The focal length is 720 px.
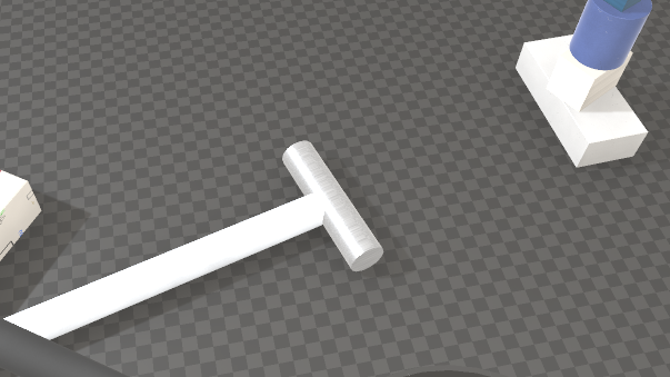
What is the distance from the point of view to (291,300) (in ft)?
1.663

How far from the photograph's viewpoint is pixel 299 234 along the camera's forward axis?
1.739 feet

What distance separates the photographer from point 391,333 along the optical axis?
49.7 cm

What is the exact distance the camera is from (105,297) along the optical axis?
1.552 ft

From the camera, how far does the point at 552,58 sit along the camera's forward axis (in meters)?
0.626

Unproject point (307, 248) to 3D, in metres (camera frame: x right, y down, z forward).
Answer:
(-0.021, 0.045, 0.534)

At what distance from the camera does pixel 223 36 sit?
66.7 cm

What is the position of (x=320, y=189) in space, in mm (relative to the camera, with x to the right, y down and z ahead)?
(-11, 1, 535)

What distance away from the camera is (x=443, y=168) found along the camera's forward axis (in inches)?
23.11

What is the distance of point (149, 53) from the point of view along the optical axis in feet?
2.125

